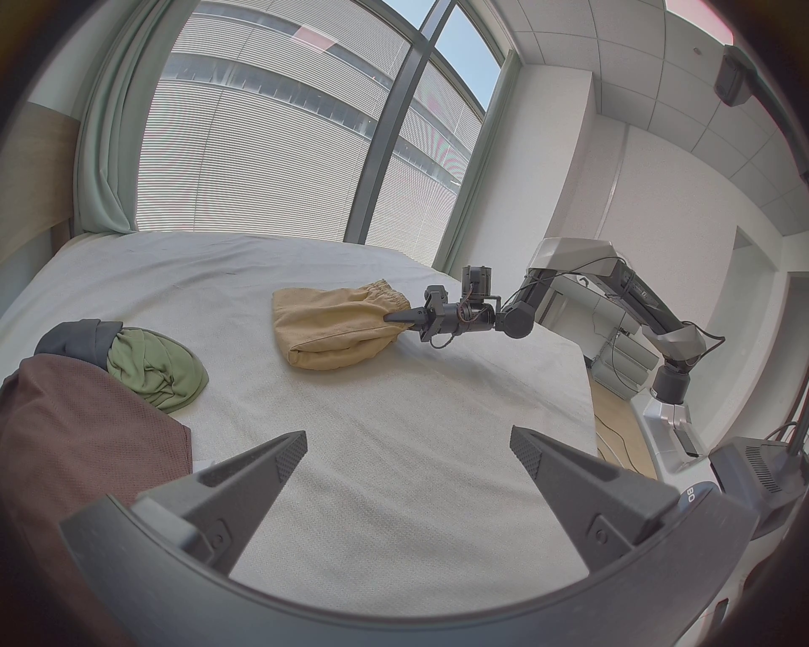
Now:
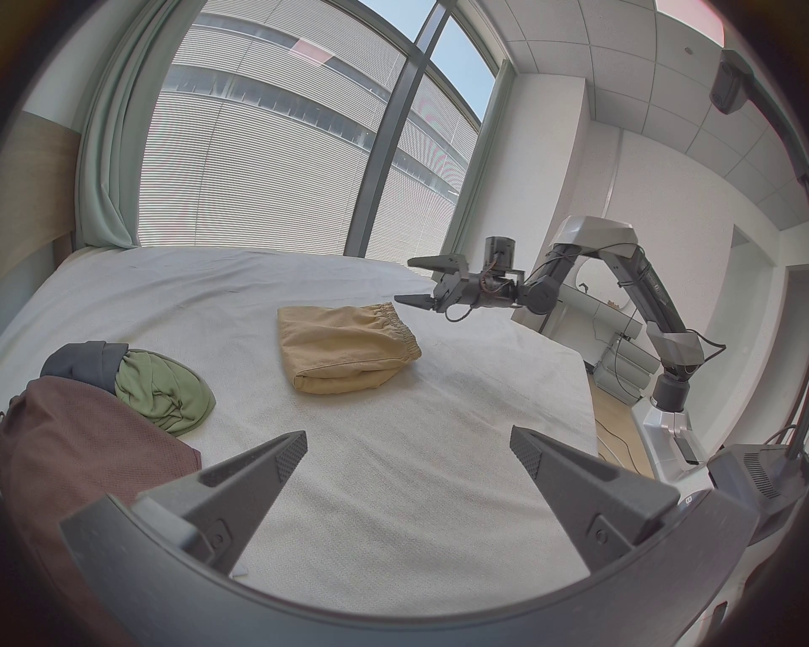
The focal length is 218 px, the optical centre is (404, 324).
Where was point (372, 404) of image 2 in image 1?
[369, 384]
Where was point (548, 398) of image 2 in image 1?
[547, 386]
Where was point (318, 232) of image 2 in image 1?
[319, 220]
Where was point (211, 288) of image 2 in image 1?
[208, 270]
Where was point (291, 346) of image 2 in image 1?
[285, 326]
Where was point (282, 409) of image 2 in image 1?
[276, 387]
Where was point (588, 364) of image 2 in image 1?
[586, 358]
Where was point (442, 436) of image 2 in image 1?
[440, 419]
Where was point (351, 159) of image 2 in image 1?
[353, 147]
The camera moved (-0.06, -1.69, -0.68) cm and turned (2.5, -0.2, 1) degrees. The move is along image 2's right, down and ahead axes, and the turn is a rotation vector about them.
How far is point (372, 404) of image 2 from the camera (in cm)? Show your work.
Match in image 1: (369, 384)
Lens distortion: small
Corrected for the turn = (369, 384) rotated by (-2.5, 0.2, -1) degrees = (370, 395)
Disparity in y = 395 − 404 = -9 px, too small to triangulate
Depth ≈ 31.4 cm
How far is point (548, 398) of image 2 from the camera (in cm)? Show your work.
Match in image 1: (547, 386)
Lens distortion: too large to triangulate
Depth ≈ 47.0 cm
